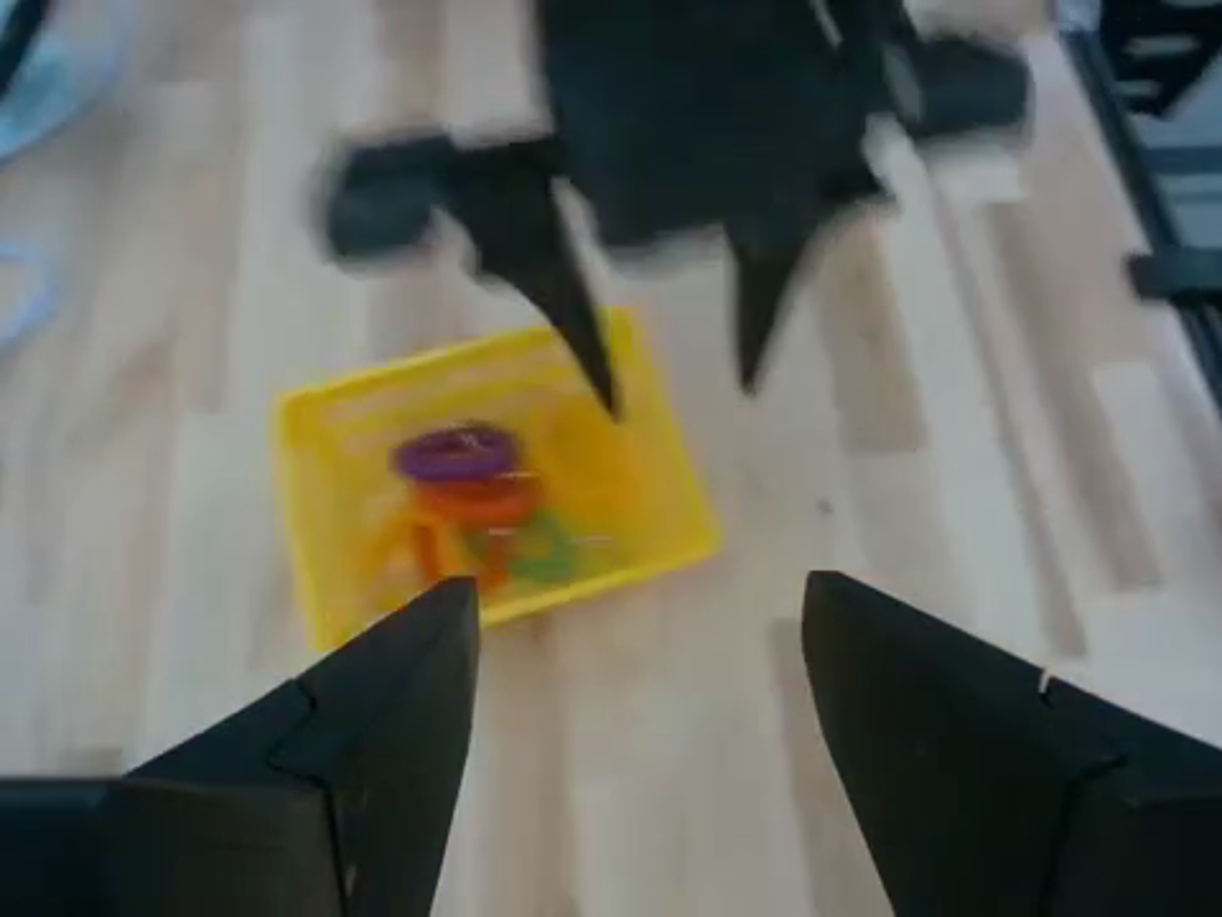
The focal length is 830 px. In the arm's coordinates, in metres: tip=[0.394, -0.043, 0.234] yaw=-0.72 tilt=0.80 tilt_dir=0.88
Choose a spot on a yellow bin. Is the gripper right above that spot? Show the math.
Yellow bin: pixel (625, 497)
Going straight down, the gripper lands at: (622, 781)
Error right in the picture ≈ 0.003 m
Error up in the picture ≈ 0.117 m
Picture right, in the arm's axes = (cos(yaw), sin(yaw)) = (cos(-0.72), sin(-0.72)) = (0.752, -0.659)
Picture up, in the arm's axes = (-sin(yaw), cos(yaw)) = (0.659, 0.752)
Move = error right × picture right + error up × picture up = 0.003 × (0.752, -0.659) + 0.117 × (0.659, 0.752) = (0.079, 0.086) m
Target = tip + move = (0.394, -0.043) + (0.079, 0.086) = (0.473, 0.043) m
Length of the move = √(0.079² + 0.086²) = 0.117 m
Lined up (within 0.02 m)? 0.117 ≥ 0.02, so no
